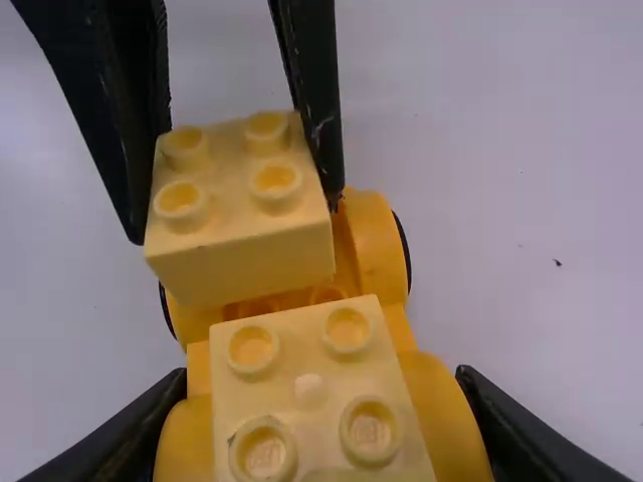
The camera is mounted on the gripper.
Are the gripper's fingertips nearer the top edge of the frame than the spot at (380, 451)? yes
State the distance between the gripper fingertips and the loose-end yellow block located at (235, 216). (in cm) 5.1 centimetres
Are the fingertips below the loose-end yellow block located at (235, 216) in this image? yes
